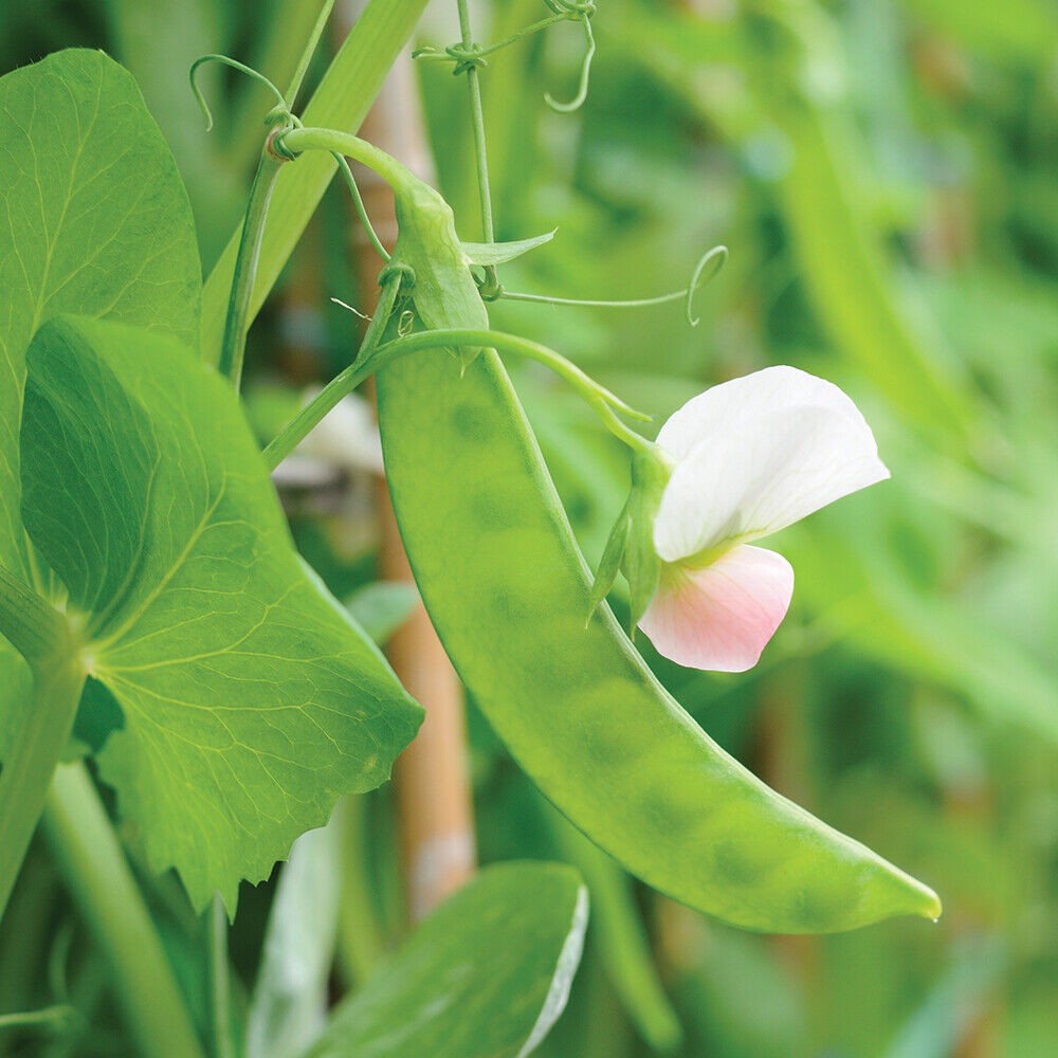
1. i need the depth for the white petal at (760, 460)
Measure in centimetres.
14.9 centimetres
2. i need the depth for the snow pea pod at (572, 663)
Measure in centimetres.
16.6 centimetres
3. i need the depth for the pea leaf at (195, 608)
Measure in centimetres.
16.0 centimetres
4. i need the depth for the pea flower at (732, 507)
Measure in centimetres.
15.2 centimetres
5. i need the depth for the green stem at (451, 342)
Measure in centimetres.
15.1 centimetres
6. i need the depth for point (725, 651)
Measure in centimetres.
15.7 centimetres
